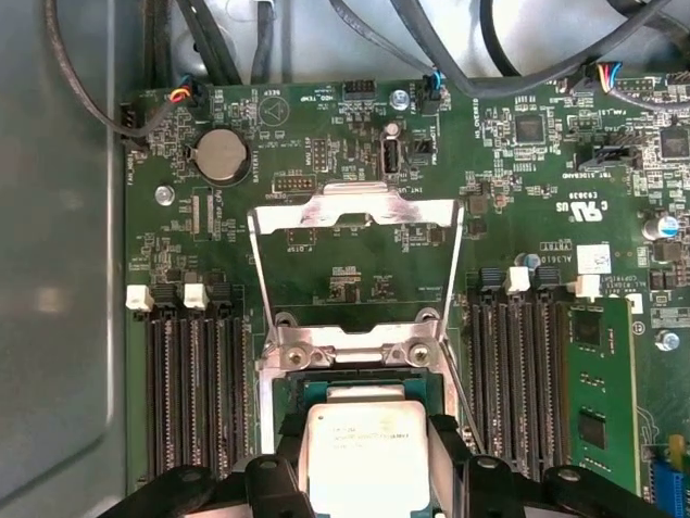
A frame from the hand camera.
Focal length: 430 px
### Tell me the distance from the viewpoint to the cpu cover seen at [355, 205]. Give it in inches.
4.8 in.

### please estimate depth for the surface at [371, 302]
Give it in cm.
16.8 cm.

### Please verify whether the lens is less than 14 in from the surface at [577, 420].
Yes.

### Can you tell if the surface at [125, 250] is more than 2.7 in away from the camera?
Yes.

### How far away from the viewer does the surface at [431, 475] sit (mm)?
146 mm.

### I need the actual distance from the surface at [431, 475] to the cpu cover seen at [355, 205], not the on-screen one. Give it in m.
0.096 m.

